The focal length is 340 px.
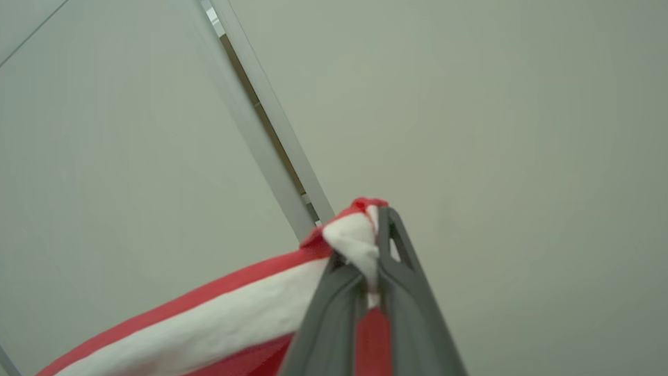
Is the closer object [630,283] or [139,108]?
[630,283]

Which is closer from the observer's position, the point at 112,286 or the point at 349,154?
the point at 349,154

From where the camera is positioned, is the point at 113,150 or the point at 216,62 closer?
the point at 216,62

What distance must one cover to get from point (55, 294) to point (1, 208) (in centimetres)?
21.4

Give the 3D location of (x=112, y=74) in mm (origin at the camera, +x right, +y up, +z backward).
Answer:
(-371, 190, -602)

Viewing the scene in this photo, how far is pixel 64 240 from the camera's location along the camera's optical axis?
732 millimetres

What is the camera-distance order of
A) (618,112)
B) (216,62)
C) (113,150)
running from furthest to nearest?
(113,150), (216,62), (618,112)

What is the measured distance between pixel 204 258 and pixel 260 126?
27.8cm

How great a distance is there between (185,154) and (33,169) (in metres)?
0.357

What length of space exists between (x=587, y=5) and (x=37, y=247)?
107.4 cm

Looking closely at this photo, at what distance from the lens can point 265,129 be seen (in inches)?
22.20

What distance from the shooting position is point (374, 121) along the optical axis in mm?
512

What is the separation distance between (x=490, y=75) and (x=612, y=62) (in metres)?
0.153

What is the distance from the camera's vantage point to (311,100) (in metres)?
0.528

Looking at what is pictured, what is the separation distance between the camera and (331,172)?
1.809ft

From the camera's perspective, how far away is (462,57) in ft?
1.504

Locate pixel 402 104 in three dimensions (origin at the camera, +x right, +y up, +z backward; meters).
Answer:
(0.100, 0.121, -0.495)

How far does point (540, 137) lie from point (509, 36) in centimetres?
14.3

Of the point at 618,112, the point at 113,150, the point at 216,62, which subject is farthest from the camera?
the point at 113,150

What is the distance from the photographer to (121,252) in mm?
700

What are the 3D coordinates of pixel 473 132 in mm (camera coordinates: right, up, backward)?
(200, 80, -480)

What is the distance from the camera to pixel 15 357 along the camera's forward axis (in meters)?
0.911

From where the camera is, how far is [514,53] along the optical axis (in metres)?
0.442
